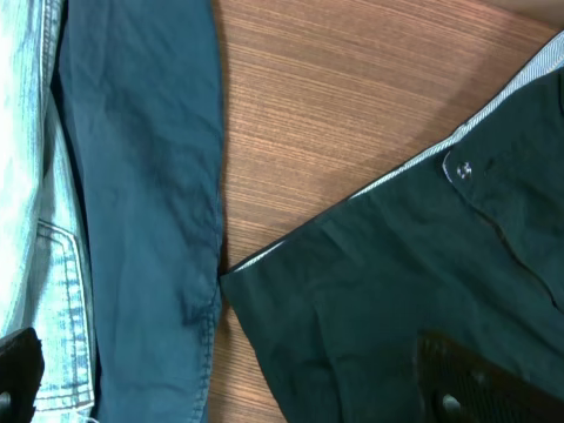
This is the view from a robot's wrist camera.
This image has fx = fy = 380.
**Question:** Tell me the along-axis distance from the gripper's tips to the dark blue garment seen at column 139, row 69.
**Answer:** 213 millimeters.

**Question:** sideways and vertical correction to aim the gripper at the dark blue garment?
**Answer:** Left 64 millimeters, then up 44 millimeters.

